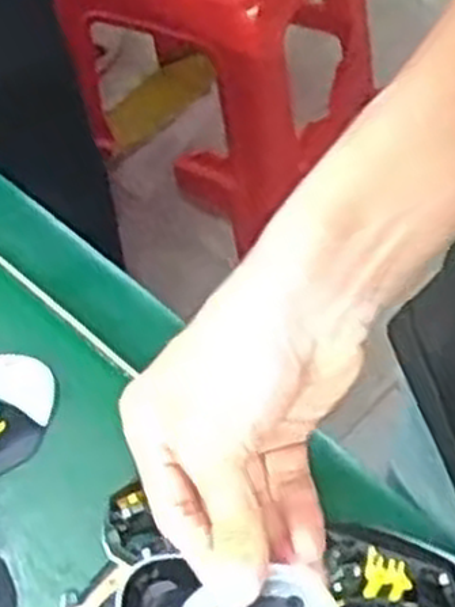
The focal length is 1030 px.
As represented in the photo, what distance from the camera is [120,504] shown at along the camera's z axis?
61.0 cm

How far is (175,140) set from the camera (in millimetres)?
1718

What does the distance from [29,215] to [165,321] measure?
140 mm

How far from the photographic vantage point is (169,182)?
167.4 centimetres

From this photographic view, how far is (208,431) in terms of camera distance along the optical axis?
14.52 inches

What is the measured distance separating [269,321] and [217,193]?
43.01 inches

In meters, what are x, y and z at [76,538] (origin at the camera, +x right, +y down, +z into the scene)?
(-0.092, 0.144, 0.618)

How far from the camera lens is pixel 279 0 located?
1.24 metres

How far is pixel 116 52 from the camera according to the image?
179.1 cm

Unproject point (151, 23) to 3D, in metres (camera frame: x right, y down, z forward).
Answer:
(-0.097, -0.348, 1.305)

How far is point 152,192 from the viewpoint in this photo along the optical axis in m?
1.67

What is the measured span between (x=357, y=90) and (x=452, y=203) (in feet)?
3.91

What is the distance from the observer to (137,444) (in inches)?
15.93

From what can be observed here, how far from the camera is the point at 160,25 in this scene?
130.7cm

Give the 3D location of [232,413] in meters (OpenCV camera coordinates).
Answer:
(0.002, 0.039, 0.367)

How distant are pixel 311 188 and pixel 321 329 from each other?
5.0 centimetres

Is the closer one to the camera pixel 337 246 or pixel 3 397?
pixel 337 246

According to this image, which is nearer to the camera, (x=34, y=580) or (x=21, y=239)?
(x=34, y=580)

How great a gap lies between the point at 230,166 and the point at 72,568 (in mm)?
893

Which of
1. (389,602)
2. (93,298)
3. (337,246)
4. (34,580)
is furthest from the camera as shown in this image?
(93,298)

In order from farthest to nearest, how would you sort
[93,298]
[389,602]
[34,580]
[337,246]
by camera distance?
[93,298], [34,580], [389,602], [337,246]

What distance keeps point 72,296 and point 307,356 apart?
358 millimetres
